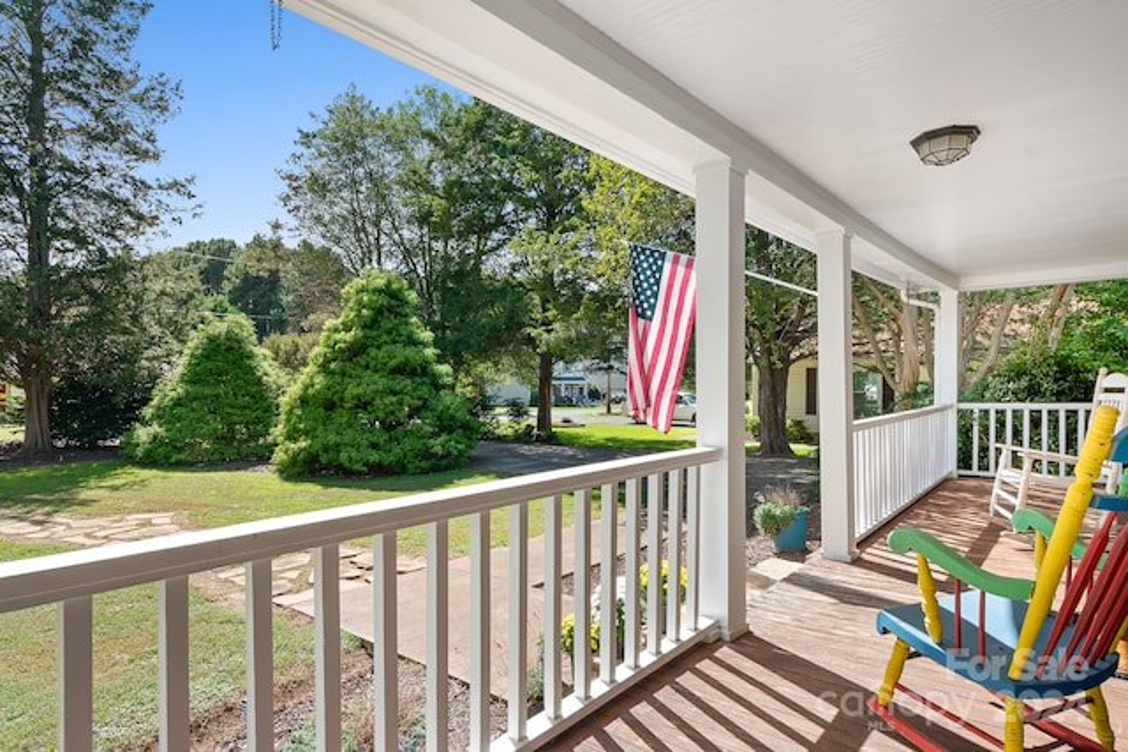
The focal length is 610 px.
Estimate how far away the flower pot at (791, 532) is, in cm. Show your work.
Edges: (799, 507), (799, 553)
Actual size ~ 34.5 cm
Size in pixels = 553 - 507 = 46 px
Distance = focal length * actual size / size in pixels = 610 * 34.5 / 46 = 457.5 cm
